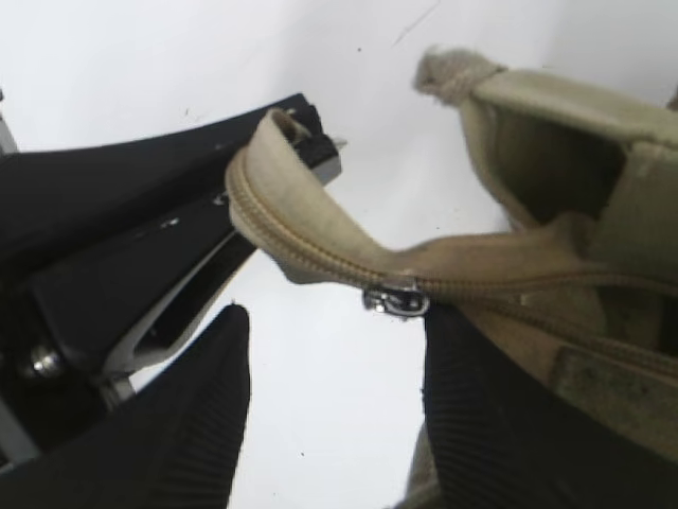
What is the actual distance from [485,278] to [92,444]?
77 mm

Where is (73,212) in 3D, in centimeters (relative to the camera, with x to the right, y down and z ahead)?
(-5.8, -0.5, 11.3)

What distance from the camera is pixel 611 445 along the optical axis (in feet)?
0.218

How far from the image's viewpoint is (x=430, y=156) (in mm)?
289

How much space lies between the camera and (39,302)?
0.112 meters

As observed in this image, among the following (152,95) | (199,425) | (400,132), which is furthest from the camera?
(152,95)

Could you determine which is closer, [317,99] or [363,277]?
[363,277]

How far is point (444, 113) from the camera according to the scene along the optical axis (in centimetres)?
28.3

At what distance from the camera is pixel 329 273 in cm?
10.5

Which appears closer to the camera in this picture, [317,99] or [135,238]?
[135,238]

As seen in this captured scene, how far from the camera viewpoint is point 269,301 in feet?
1.119

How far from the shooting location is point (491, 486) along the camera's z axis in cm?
7.3

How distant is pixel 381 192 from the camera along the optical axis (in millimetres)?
302

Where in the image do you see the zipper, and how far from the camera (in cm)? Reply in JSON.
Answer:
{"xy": [319, 248], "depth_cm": 10.4}

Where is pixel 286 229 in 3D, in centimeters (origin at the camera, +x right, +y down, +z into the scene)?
(-1.1, -0.1, 10.4)

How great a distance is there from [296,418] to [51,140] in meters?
0.276

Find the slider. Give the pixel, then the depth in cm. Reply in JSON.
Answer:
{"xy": [396, 300], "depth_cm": 10.6}

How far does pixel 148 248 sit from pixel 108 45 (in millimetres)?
306

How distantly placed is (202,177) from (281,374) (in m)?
0.249
